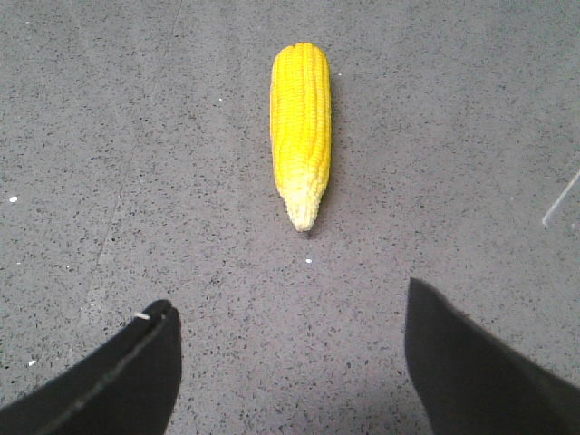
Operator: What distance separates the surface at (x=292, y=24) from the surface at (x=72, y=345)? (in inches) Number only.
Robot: 14.9
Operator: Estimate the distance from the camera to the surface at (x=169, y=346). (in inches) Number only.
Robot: 4.2
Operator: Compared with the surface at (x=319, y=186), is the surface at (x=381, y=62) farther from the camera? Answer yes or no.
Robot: yes
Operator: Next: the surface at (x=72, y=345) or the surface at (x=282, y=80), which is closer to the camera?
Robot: surface at (x=72, y=345)
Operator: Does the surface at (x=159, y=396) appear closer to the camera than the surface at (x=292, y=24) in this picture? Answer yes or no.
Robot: yes
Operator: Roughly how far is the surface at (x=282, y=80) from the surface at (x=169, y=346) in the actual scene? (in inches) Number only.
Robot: 11.8
